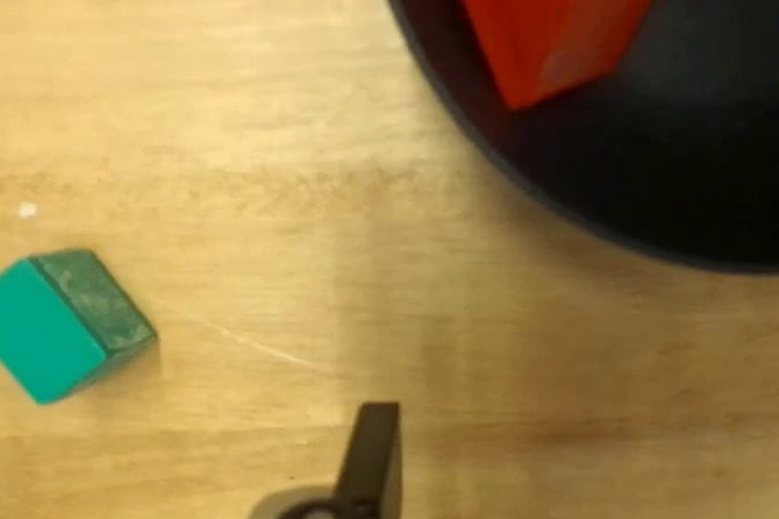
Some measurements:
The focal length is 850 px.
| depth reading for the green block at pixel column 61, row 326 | 21.7 cm |
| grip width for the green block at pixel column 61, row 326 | 3.7 cm |
